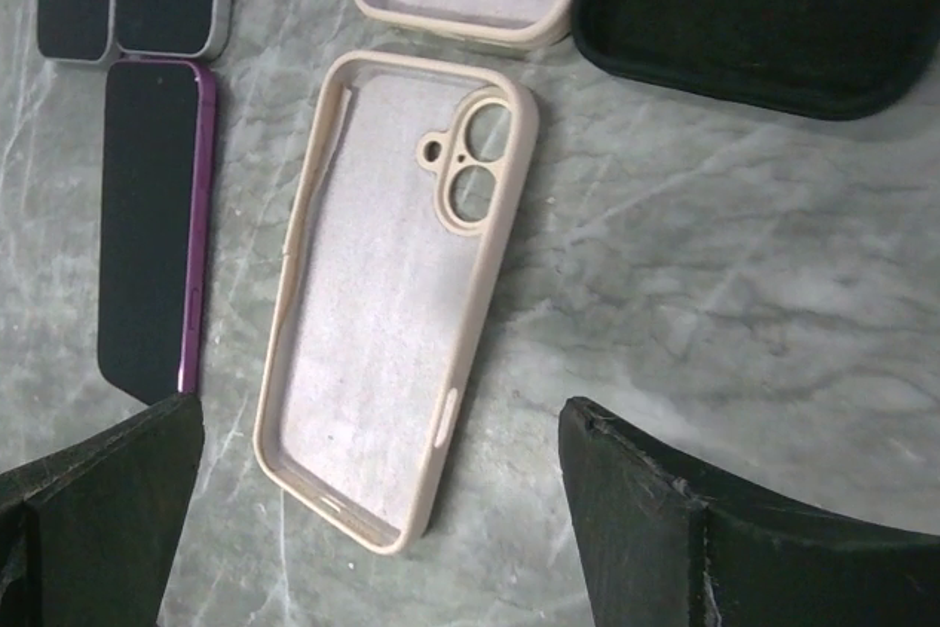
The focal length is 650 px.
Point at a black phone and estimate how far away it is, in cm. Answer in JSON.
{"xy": [89, 24], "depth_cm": 28.9}
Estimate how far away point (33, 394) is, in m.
0.37
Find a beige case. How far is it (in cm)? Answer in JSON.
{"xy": [391, 248], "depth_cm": 20.6}
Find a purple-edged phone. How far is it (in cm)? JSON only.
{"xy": [159, 92], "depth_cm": 25.9}
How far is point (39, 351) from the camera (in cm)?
36.2
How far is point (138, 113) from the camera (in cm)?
27.0
